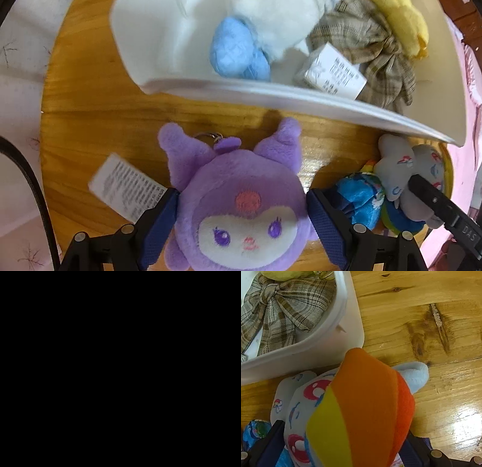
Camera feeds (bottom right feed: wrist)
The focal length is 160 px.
distance from camera to the spot at [427, 466] (cm): 7
distance from camera to the spot at [433, 424] (cm): 13
distance from camera to the spot at [466, 374] (cm): 12
distance from camera to the spot at [449, 360] (cm): 13
distance from camera to the spot at [426, 301] (cm): 14
